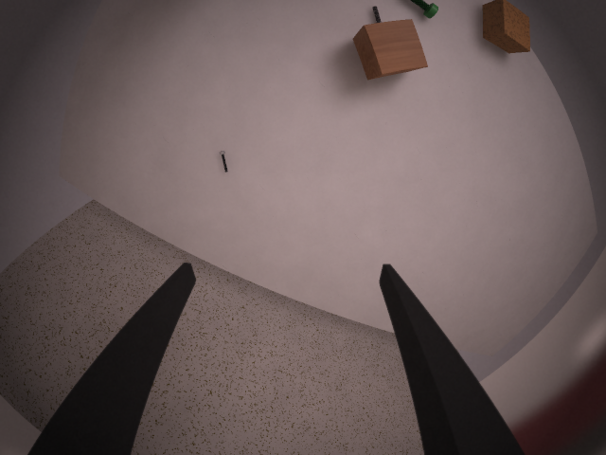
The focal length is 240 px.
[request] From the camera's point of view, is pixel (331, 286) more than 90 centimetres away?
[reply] No
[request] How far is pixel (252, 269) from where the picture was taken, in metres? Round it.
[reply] 0.37
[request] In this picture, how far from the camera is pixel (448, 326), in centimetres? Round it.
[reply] 47
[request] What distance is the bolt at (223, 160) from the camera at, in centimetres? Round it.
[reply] 28
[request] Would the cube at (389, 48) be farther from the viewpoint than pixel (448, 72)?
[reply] No
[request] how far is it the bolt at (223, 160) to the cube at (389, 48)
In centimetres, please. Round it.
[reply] 23
